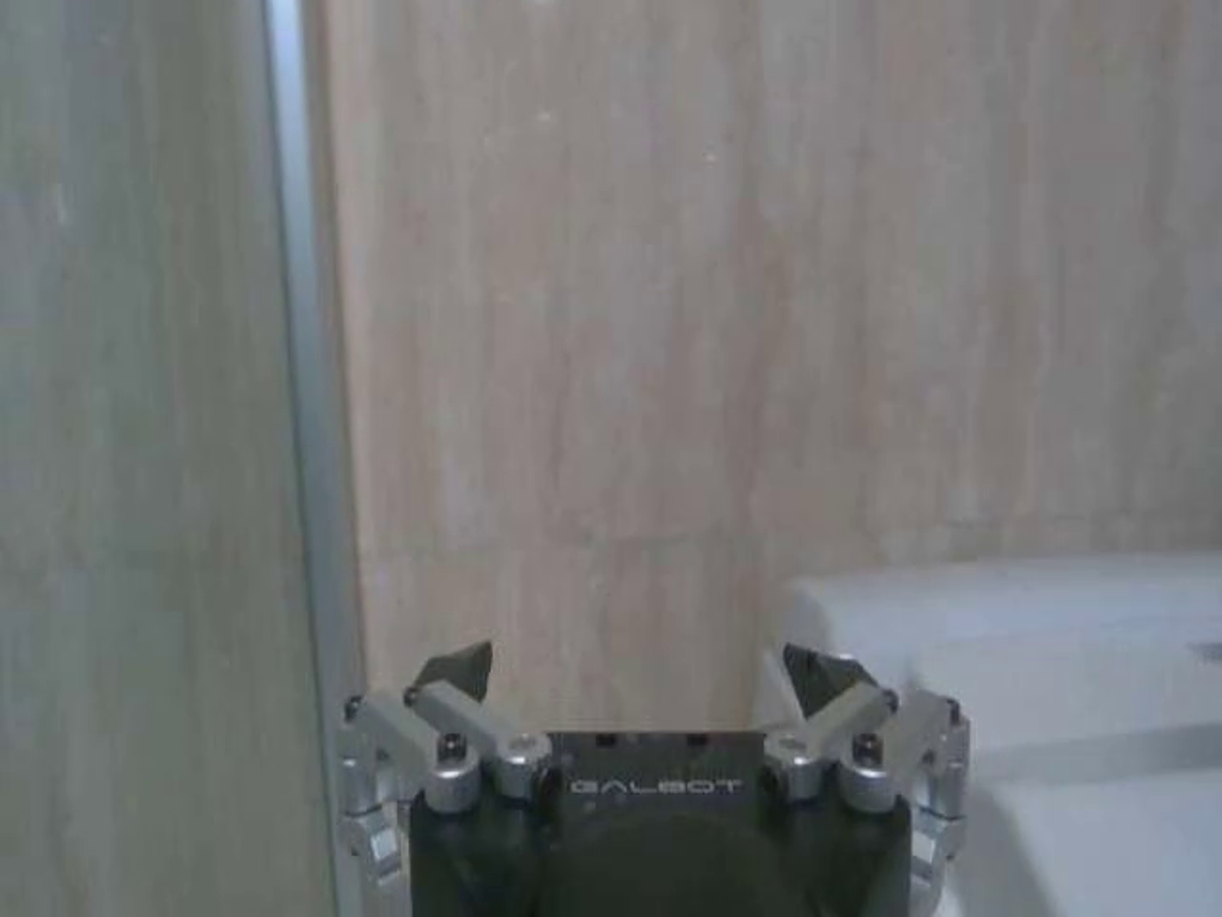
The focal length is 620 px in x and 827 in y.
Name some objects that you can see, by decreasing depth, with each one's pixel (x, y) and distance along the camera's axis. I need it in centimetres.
- glass shower door: [159, 715]; 56.6 cm
- white bathtub: [1091, 688]; 35.8 cm

